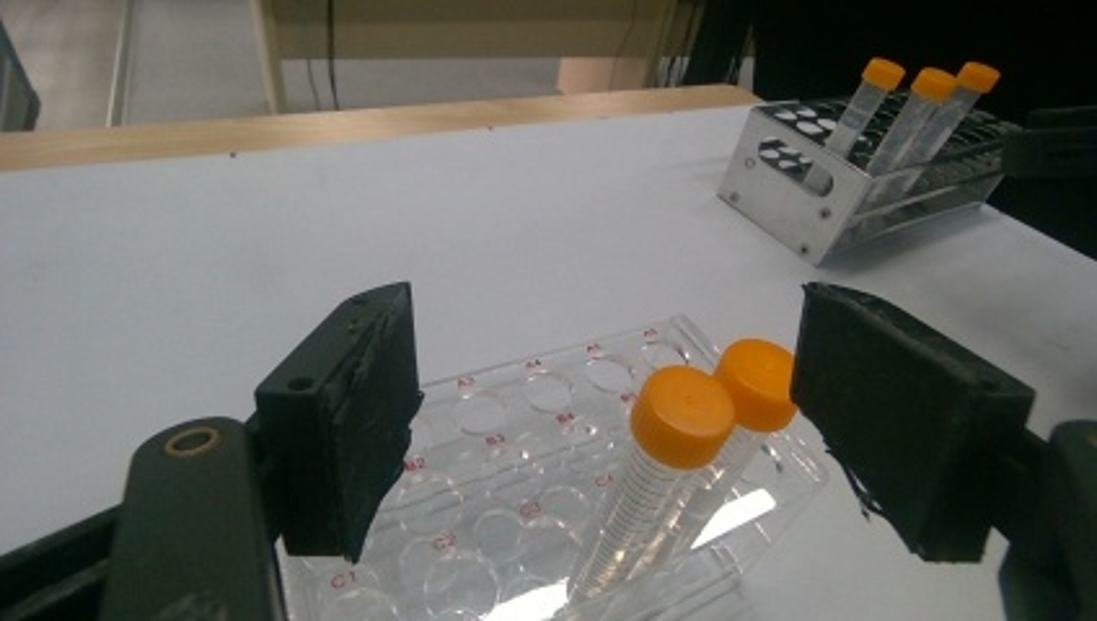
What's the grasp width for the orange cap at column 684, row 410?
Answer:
2.0cm, roughly.
